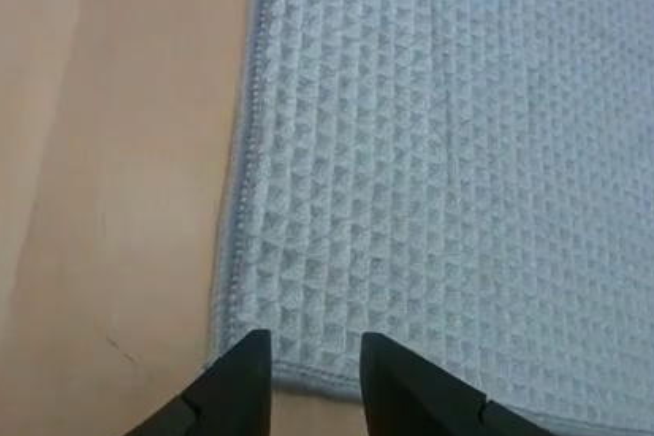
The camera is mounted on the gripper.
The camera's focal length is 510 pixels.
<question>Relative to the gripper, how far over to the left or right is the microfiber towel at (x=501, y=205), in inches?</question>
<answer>right: 2.7 inches</answer>
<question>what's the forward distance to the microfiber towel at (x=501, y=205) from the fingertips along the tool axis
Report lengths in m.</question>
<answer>roughly 0.081 meters</answer>
